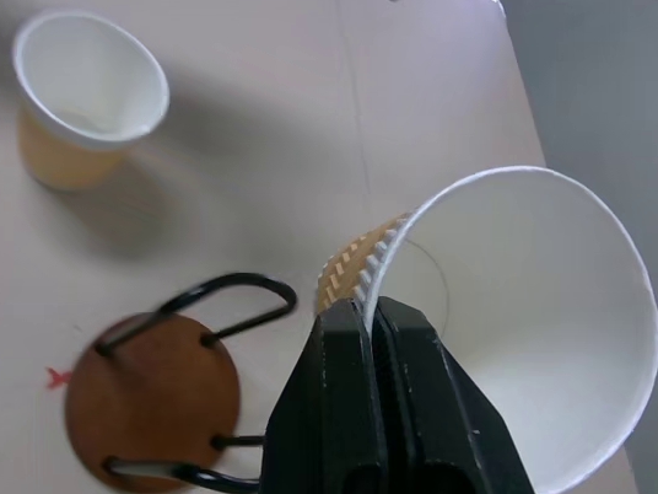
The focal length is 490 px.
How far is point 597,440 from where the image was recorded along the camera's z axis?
11.0 cm

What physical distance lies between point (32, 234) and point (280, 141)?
226mm

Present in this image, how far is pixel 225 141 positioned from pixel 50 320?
0.195 m

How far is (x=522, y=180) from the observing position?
10.7 centimetres

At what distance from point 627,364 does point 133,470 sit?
258mm

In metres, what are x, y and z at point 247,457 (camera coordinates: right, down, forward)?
(-0.056, 0.144, 0.328)

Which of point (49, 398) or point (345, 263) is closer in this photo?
point (345, 263)

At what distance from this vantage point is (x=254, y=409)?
343 mm

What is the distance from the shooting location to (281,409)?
68 millimetres

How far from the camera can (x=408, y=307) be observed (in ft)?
0.284

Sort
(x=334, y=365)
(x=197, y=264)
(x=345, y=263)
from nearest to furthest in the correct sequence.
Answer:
1. (x=334, y=365)
2. (x=345, y=263)
3. (x=197, y=264)

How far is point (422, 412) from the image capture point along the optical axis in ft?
0.210

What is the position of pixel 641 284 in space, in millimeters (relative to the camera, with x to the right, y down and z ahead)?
(71, 9, 113)

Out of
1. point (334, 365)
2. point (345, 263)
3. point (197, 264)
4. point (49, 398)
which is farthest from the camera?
point (197, 264)

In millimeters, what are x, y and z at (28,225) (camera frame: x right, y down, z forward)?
(-183, -13, 289)

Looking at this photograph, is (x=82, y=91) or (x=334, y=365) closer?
(x=334, y=365)

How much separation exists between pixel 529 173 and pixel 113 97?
0.865 ft

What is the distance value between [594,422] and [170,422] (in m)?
0.252

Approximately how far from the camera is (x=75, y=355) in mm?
282

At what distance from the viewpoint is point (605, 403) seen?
0.377ft

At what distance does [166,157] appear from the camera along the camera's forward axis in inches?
14.25

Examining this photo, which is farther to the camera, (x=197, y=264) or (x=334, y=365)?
(x=197, y=264)

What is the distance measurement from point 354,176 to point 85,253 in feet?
0.896
